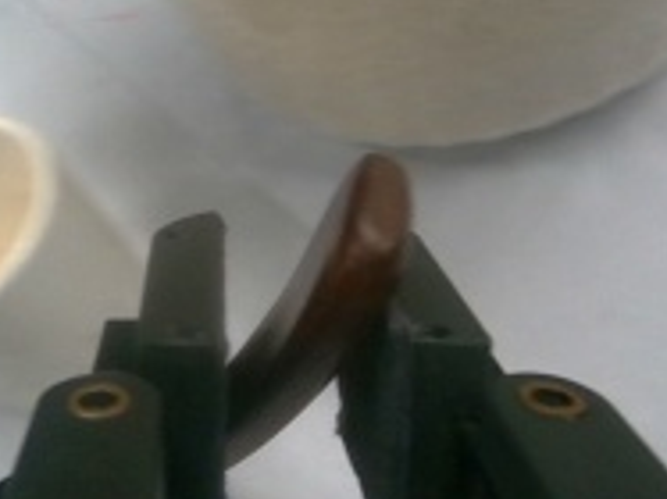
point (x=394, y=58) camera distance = 180mm
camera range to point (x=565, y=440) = 70mm
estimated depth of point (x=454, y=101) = 196mm
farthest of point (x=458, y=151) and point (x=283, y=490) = point (x=458, y=151)
